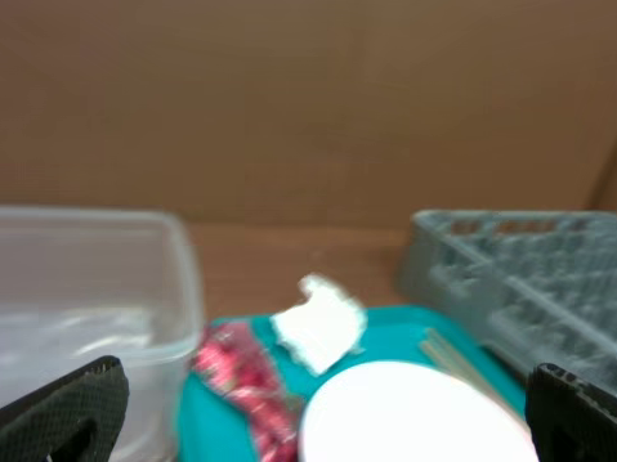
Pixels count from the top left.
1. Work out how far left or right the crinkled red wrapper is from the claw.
I'd say 0.079 metres left.
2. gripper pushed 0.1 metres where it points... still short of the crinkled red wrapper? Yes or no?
Yes.
